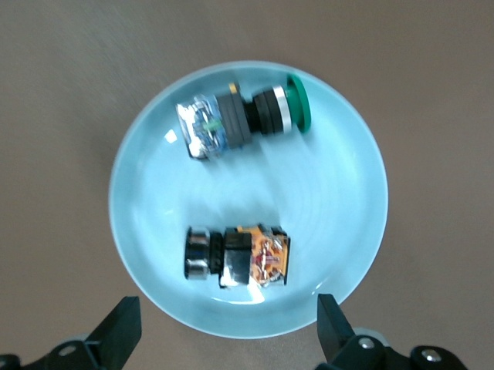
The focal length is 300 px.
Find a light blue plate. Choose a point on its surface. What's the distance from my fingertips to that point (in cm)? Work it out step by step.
Where the fingertips would meet: pixel (230, 301), depth ≈ 16.4 cm
Light blue plate: pixel (316, 183), depth ≈ 21.5 cm
Ahead = object depth - fingertip depth = 21.5 - 16.4 = 5.1 cm
Right of the fingertips ≈ 5.9 cm
Down from the fingertips ≈ -6.6 cm
Straight-line distance = sqrt(ahead^2 + right^2 + down^2) = sqrt(5.1^2 + 5.9^2 + (-6.6)^2) = 10.2 cm
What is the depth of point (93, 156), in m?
0.204
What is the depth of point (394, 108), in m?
0.217
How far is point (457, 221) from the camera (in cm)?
23.0
